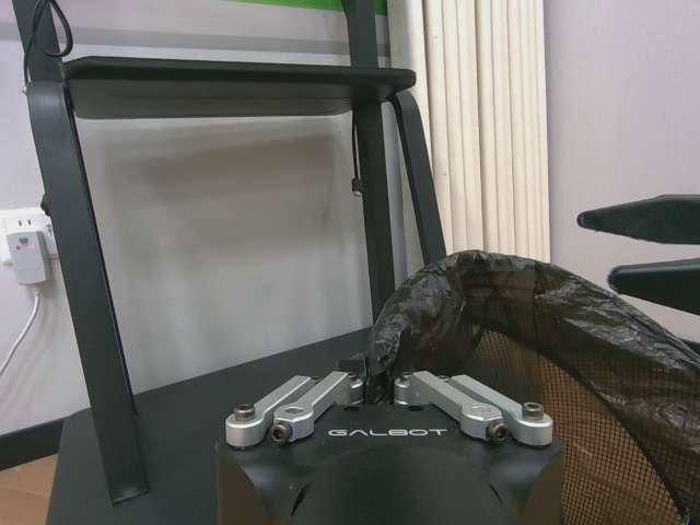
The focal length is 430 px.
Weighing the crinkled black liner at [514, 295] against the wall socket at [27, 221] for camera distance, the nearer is the crinkled black liner.
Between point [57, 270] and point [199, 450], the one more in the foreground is point [199, 450].
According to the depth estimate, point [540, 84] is 39 inches from the camera.
